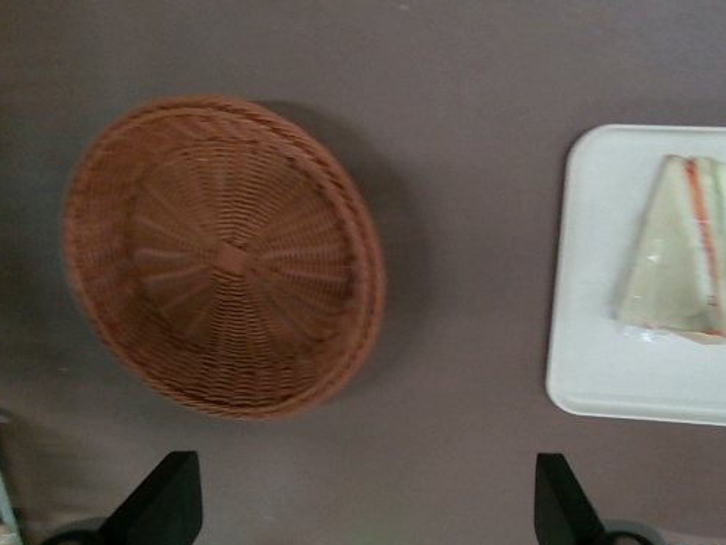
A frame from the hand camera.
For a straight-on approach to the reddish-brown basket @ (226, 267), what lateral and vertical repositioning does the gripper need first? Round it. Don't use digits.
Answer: left sixteen centimetres, up zero centimetres
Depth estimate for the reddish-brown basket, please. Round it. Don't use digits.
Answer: fifty-three centimetres
